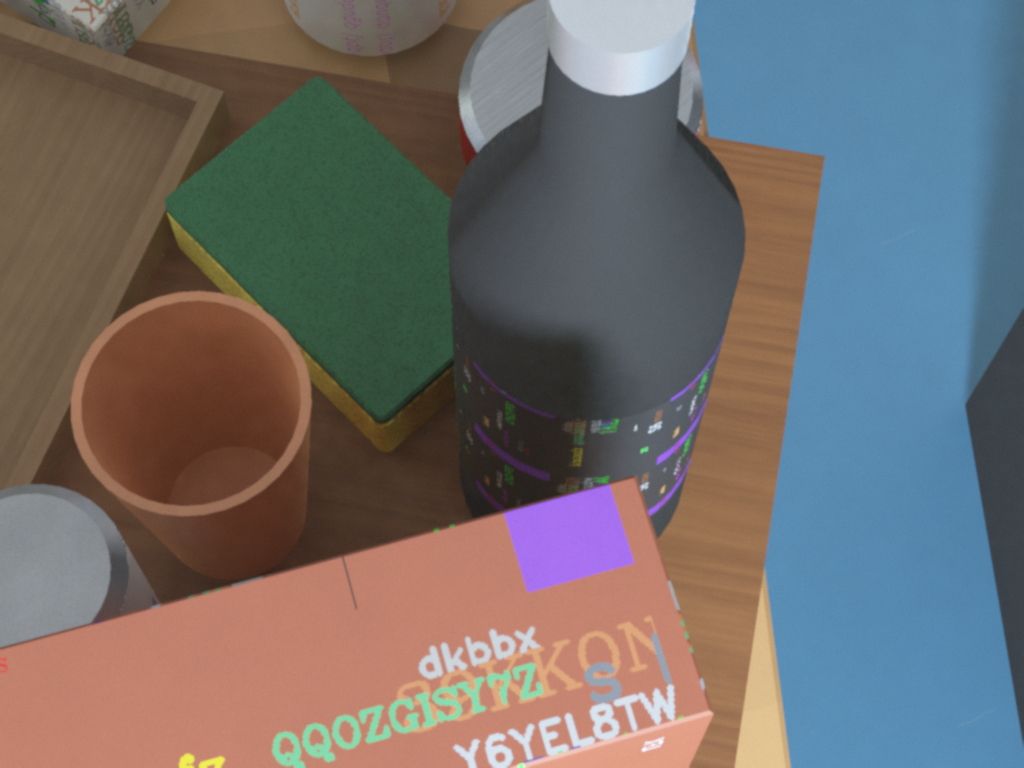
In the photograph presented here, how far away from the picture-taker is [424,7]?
2.401 feet

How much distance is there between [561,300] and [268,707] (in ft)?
0.401

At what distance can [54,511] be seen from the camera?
55.2cm

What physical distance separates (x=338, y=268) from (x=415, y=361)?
4.2cm

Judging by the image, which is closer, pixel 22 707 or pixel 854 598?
pixel 22 707

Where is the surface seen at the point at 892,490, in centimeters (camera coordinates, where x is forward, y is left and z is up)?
(152.2, -28.1, -7.9)

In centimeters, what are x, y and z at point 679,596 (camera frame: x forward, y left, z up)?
(68.3, -5.5, -7.0)

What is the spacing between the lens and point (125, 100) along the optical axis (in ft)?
2.444

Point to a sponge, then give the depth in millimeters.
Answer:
(333, 255), 689 millimeters

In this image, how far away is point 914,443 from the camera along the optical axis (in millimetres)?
1535

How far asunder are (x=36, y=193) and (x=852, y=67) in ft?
3.398

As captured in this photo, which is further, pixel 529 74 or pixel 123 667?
pixel 529 74

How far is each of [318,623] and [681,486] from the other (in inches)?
9.37

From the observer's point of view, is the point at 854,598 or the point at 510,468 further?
the point at 854,598

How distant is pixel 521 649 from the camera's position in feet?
1.473

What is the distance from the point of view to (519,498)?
0.623 m

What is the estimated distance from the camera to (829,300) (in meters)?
1.577

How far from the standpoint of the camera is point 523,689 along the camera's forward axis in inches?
17.56
